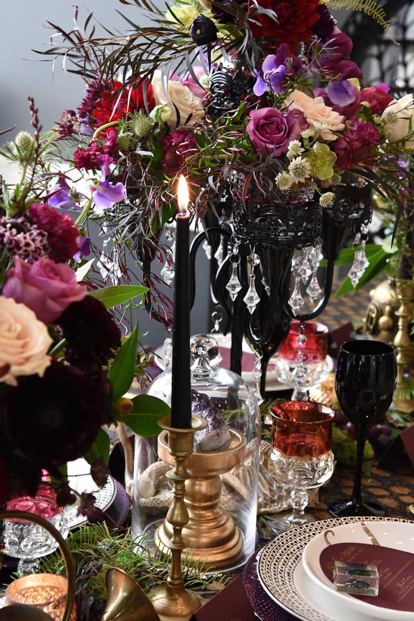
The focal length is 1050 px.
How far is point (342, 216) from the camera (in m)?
1.54
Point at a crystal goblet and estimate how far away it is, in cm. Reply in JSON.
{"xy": [300, 453], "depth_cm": 126.2}
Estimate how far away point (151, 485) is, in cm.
127.0
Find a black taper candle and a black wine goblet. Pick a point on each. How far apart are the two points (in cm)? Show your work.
Black taper candle: pixel (180, 319), depth ≈ 98.4 cm
Black wine goblet: pixel (364, 405), depth ≈ 133.9 cm
Gap across the image ≈ 25.0 cm
Depth gap = 133.9 − 98.4 = 35.5 cm
Total distance = √(gap across the image² + depth gap²) = √(25.0² + 35.5²) = 43.4 cm
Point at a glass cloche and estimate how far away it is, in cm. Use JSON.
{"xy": [206, 465], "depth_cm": 120.3}
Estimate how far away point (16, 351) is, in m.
0.83
